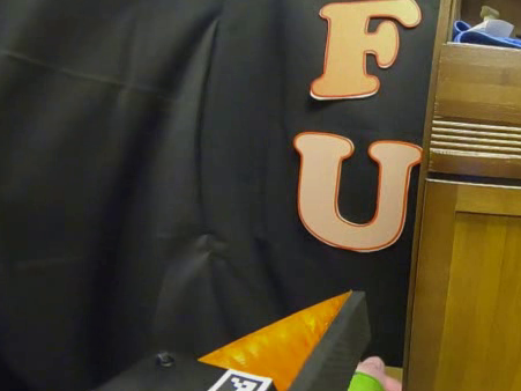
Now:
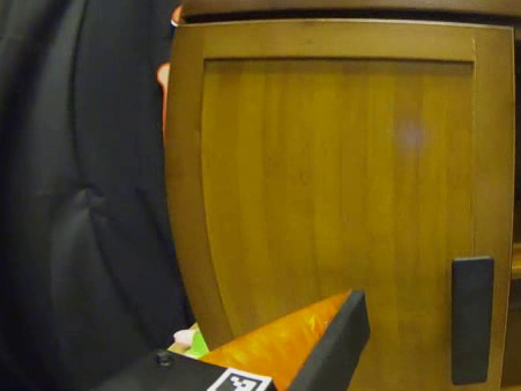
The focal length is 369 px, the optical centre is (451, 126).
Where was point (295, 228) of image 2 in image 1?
[510, 326]
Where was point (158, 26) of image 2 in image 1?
[293, 92]
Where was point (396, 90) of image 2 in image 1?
out of view
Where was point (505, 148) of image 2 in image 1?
out of view
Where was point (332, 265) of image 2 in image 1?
out of view
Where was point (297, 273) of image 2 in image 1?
[502, 353]
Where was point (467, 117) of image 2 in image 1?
out of view
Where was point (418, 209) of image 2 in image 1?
out of view
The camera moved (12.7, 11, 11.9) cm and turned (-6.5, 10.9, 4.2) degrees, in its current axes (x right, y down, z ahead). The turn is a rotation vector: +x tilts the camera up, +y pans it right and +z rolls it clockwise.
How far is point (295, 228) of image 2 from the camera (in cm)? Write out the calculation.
Match in image 1: (510, 326)
Lens distortion: too large to triangulate
Estimated depth ≈ 24.6 cm
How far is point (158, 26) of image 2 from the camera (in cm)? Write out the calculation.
Match in image 1: (293, 92)
Lens distortion: too large to triangulate
Estimated depth ≈ 64.2 cm
